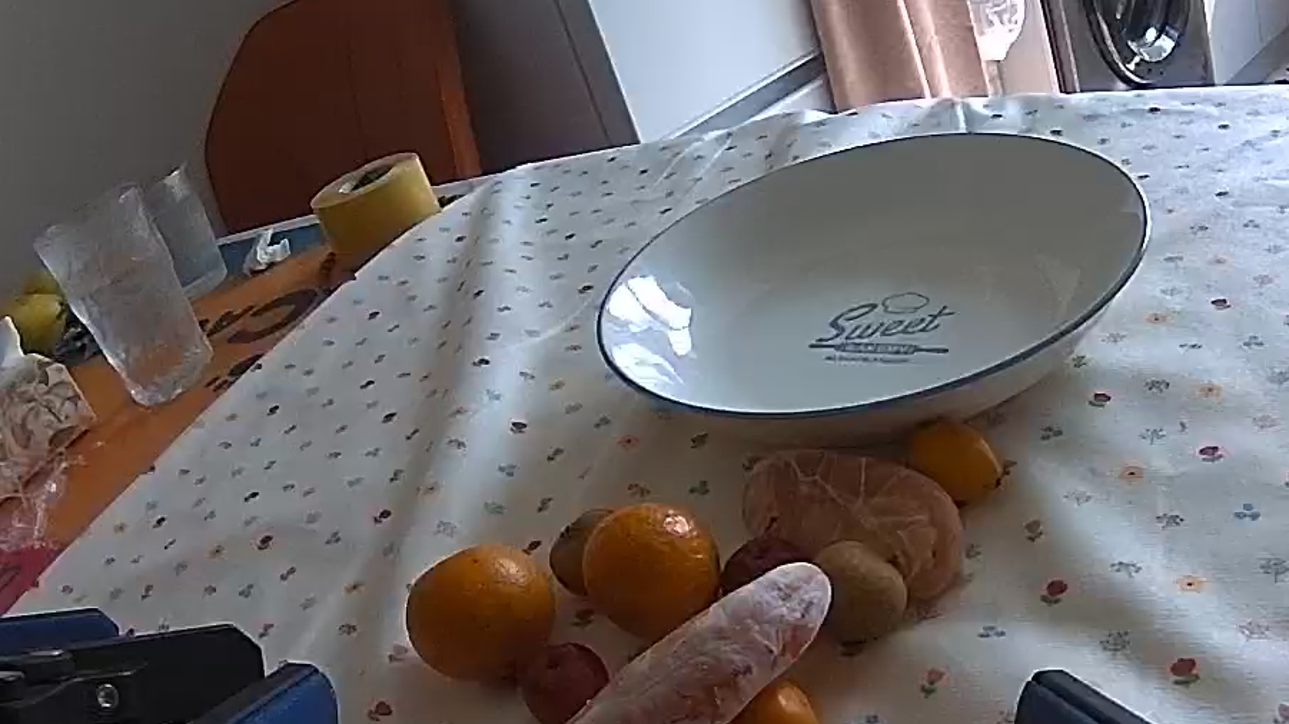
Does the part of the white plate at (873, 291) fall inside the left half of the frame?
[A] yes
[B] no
B
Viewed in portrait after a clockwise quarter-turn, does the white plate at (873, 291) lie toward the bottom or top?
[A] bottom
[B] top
A
